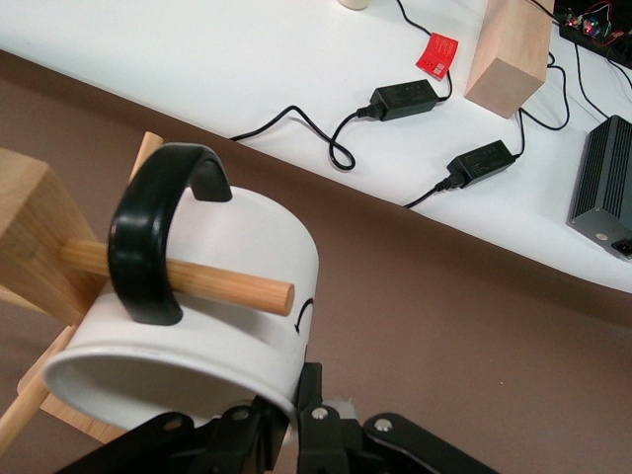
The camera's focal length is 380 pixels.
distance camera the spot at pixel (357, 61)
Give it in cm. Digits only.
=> 65.6
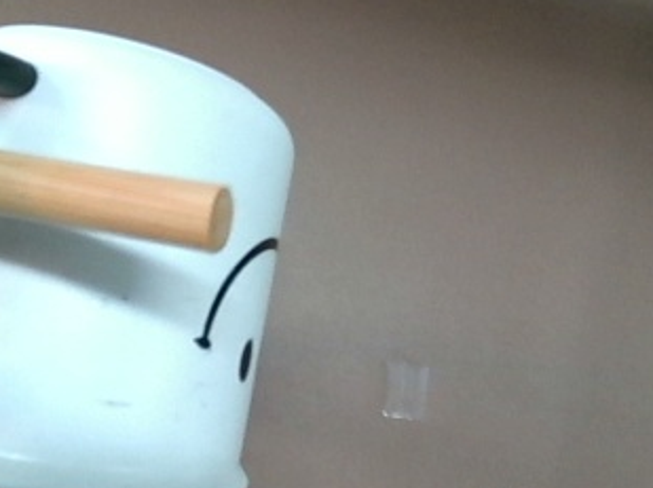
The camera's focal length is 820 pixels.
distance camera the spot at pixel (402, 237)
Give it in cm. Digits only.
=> 46.7
